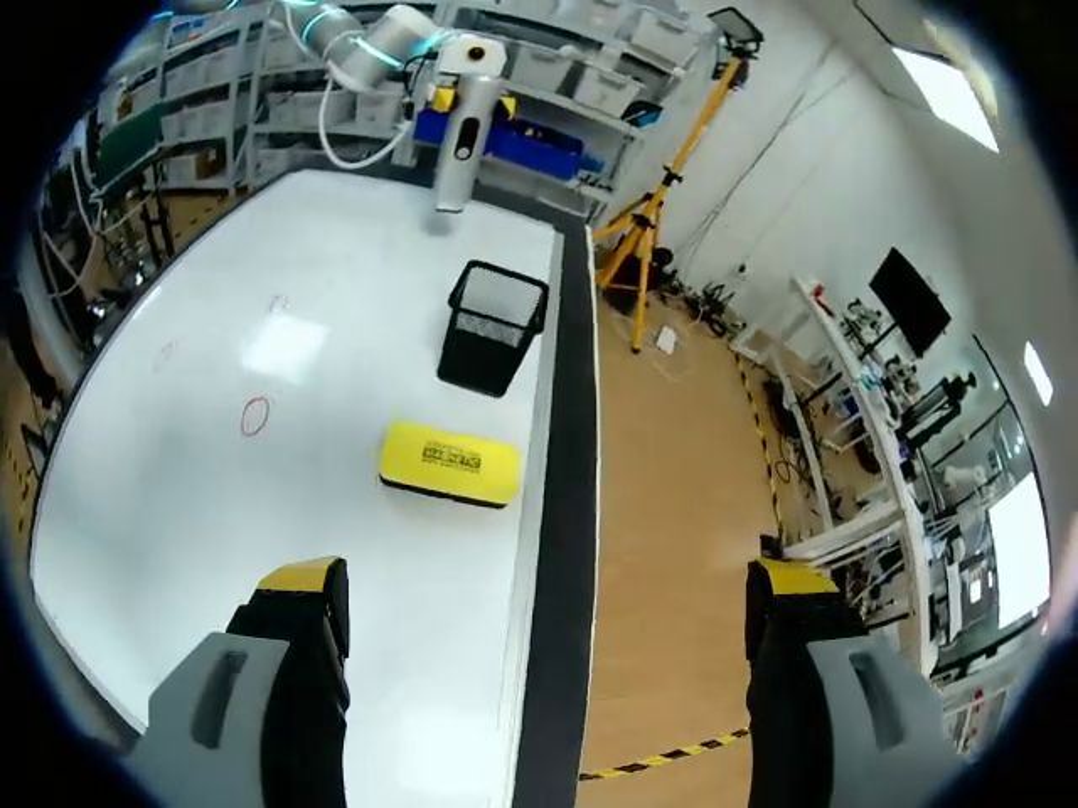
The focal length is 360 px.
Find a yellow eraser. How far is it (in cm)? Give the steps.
Pixel: (428, 462)
Edge pixels: (382, 450), (519, 481)
Size in pixels = √((519 − 382)² + (481 − 450)²) = 140 px
Actual size ≈ 11.0 cm
Depth = focal length × actual size ÷ size in pixels = 360 × 11.0 ÷ 140 = 28.3 cm
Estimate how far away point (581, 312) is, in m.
0.488
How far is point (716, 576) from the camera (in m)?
1.245
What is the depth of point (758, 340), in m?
2.617
